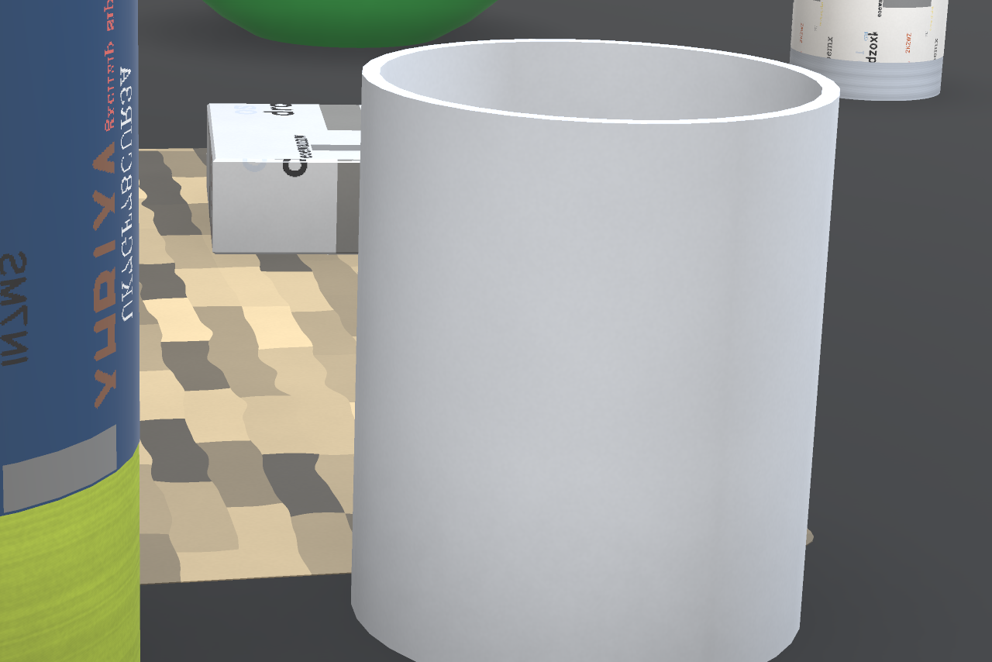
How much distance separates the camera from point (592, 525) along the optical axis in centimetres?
39.5

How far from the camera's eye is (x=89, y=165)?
360 millimetres

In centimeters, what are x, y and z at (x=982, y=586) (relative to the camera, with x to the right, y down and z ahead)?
(9.1, 4.8, 45.7)

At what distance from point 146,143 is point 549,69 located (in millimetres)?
390

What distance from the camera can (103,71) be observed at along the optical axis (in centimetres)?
36.0

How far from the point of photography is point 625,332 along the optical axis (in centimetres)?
38.6

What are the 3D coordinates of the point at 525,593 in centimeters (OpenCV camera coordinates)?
(0.5, 4.3, 39.9)

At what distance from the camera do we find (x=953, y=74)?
1.013m

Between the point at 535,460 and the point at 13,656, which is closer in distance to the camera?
the point at 13,656

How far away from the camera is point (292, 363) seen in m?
0.579

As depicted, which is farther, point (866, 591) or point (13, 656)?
point (866, 591)

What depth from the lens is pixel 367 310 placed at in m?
0.412

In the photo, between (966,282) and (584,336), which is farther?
(966,282)

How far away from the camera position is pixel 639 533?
396mm

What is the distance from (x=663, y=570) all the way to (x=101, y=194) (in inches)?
4.35

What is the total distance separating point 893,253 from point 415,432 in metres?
0.333

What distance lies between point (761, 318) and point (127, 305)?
102 mm
